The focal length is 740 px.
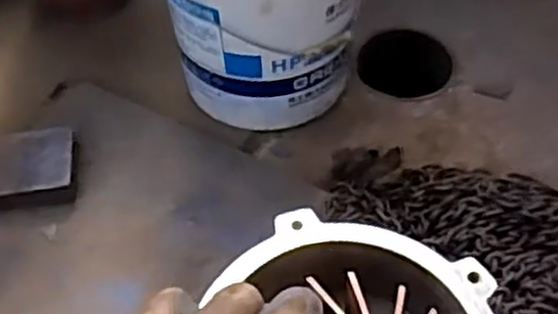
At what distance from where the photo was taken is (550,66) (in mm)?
1167

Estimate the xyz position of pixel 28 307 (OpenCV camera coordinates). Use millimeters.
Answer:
(-302, 180, 907)

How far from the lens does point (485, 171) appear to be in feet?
3.403

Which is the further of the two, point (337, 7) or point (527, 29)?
point (527, 29)

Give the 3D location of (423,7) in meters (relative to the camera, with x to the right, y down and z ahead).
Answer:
(0.253, -0.263, 1.295)

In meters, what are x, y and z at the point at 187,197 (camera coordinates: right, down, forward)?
(-0.117, 0.052, 0.957)

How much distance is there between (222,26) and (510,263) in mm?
457

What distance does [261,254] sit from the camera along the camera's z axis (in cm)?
41.6

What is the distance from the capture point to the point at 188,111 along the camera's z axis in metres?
1.122

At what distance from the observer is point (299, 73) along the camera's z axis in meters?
0.990

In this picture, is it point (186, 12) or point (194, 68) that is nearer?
point (186, 12)

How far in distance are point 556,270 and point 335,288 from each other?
0.578 m

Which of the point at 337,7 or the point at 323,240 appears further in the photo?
the point at 337,7

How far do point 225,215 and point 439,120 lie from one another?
1.187 ft

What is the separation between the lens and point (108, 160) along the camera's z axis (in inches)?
39.70

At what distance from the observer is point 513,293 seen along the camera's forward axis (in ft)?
2.910

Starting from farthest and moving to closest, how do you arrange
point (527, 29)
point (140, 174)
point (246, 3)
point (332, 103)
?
point (527, 29) → point (332, 103) → point (140, 174) → point (246, 3)

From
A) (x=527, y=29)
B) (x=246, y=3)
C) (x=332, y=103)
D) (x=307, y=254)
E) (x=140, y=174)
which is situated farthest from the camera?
(x=527, y=29)

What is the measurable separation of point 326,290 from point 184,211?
1.863ft

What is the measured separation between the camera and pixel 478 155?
3.436ft

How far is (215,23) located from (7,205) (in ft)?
1.186

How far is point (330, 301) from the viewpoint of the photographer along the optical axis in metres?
0.394

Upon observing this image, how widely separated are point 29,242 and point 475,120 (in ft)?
2.130
